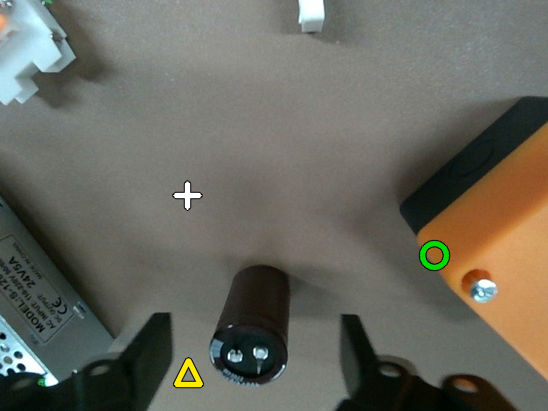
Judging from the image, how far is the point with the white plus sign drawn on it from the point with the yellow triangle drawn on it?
Around 10.0 cm
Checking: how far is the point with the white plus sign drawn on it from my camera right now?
Around 17.1 cm
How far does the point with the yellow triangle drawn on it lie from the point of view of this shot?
Around 20.4 cm
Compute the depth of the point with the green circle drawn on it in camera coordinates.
Around 11.8 cm
